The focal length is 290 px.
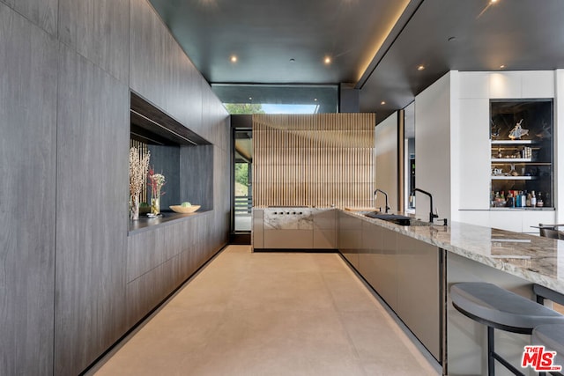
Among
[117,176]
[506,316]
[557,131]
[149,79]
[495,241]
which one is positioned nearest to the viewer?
[506,316]

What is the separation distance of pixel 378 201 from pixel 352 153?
8.93ft

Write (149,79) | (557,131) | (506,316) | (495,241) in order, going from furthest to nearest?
1. (557,131)
2. (149,79)
3. (495,241)
4. (506,316)

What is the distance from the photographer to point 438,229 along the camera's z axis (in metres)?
2.26

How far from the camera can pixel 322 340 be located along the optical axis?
2297mm

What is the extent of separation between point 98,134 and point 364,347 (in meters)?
2.48

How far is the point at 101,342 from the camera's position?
2033 mm

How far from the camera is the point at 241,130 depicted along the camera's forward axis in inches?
260

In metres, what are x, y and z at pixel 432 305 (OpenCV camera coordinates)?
(1.02, 0.80, 1.96)

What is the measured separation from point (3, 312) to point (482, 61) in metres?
6.15

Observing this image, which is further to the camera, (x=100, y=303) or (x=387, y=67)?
(x=387, y=67)

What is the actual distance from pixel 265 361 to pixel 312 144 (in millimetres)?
4715

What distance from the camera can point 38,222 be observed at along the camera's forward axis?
1513 mm

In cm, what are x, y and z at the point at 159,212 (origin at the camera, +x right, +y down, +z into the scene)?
(-172, 35, 404)

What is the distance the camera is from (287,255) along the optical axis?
5.43 metres

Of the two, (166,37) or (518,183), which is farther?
(518,183)

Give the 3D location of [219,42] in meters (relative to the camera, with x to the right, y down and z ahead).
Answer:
(-1.04, -2.43, 4.83)

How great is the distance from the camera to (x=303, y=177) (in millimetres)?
6184

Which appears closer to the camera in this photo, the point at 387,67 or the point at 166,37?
the point at 166,37

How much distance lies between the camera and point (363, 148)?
20.1 ft

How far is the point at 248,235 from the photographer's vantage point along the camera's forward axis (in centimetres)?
657

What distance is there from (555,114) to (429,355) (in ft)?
17.0

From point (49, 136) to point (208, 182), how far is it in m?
3.45
